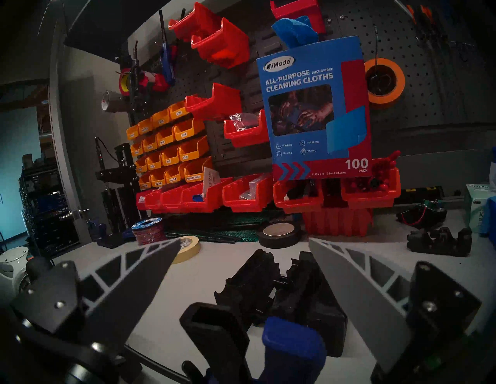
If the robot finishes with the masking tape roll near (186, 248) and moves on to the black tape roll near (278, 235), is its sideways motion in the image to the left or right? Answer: right
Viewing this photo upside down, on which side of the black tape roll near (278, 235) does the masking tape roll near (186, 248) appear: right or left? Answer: right
